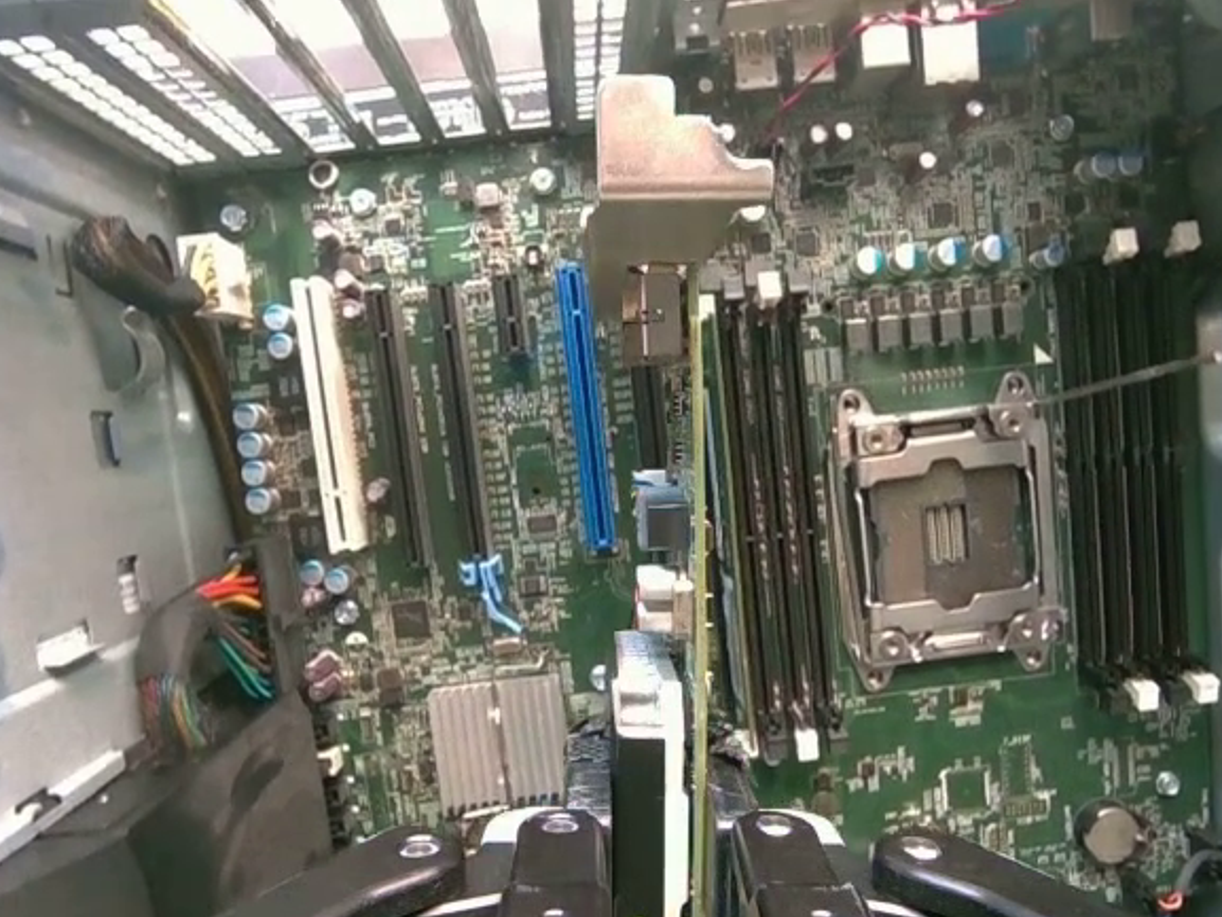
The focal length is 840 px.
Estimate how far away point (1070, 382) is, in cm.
27.7
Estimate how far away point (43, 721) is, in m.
0.178
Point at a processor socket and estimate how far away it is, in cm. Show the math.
Location: (945, 558)
Opposite edges: (934, 411), (958, 657)
Size in pixels = sqrt((958 - 934)**2 + (657 - 411)**2) = 247 px
Real size ~ 8.4 cm
Distance = focal length * real size / size in pixels = 840 * 8.4 / 247 = 28.6 cm
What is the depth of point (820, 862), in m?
0.098
